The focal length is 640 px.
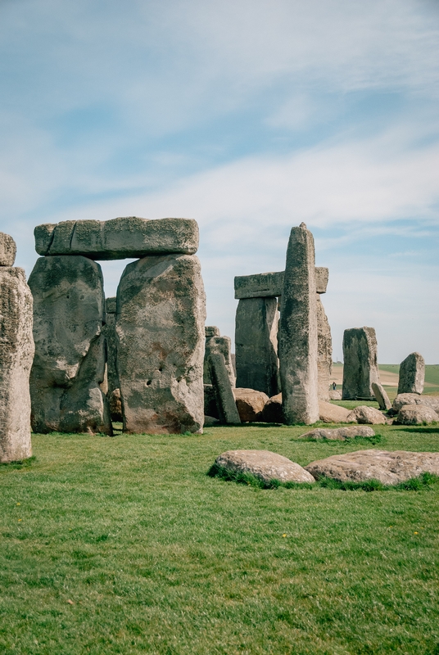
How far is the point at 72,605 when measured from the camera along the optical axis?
402cm

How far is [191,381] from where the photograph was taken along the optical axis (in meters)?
12.8

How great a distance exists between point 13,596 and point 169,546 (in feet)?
4.29

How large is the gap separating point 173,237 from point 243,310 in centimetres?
792

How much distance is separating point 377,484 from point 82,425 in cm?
735

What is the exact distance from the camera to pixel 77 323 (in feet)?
42.5

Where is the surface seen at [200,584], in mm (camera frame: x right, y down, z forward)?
(-129, 1720, 4281)

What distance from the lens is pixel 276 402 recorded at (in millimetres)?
15516

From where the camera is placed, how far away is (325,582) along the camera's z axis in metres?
4.25

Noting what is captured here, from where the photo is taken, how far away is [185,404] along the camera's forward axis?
12.7 meters

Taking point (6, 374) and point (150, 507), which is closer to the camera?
point (150, 507)

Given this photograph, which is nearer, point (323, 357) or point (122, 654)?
point (122, 654)

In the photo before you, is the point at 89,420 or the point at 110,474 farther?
the point at 89,420

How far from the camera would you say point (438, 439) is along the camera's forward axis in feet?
37.0

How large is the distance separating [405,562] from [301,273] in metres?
10.5

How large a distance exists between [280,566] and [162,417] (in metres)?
8.33

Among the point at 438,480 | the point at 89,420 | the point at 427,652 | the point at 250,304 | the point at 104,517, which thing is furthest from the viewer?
the point at 250,304

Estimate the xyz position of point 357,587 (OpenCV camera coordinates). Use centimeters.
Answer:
(89, 168, 414)

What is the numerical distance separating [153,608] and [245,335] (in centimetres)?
1654

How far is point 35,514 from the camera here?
608cm

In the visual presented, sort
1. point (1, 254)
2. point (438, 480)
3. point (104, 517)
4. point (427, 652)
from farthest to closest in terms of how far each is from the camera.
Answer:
point (1, 254) > point (438, 480) > point (104, 517) > point (427, 652)

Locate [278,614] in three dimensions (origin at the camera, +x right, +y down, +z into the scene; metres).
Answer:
(0.35, 1.71, 3.82)

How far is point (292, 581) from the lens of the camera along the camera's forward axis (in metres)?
4.28
